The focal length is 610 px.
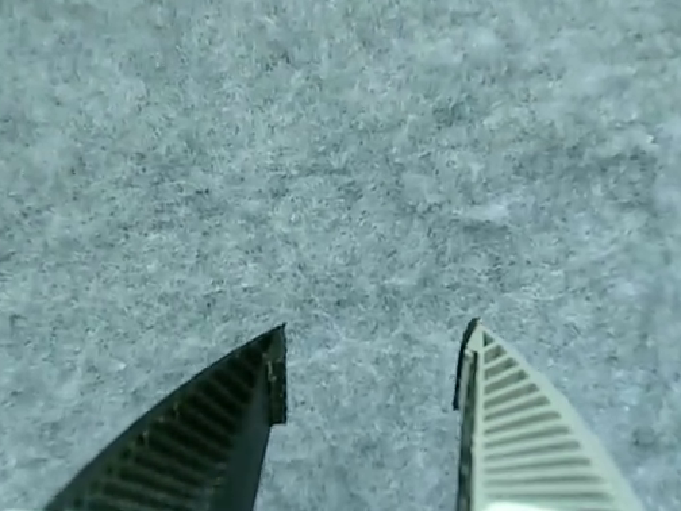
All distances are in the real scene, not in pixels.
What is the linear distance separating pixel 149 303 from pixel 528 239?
97 millimetres

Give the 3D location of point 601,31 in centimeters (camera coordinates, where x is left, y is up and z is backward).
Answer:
(-6.5, 5.5, -15.5)

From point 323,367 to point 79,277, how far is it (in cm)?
6.6

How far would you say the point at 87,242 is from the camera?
0.501ft

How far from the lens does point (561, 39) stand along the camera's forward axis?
6.09 inches

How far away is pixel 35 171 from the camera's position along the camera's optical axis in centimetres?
15.2

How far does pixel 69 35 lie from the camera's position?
152mm

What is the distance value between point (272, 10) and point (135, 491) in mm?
118

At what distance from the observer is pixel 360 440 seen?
154mm

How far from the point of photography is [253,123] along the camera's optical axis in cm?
15.3

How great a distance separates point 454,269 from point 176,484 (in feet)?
0.297

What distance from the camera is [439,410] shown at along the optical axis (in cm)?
15.5

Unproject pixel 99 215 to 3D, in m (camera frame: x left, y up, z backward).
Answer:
(0.061, 0.010, -0.153)

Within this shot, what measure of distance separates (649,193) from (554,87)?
35mm

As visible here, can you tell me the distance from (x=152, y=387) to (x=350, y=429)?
5.1cm

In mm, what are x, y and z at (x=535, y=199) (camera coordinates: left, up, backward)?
(-49, 14, -155)

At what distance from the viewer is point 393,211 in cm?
15.4

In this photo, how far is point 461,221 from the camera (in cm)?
15.4
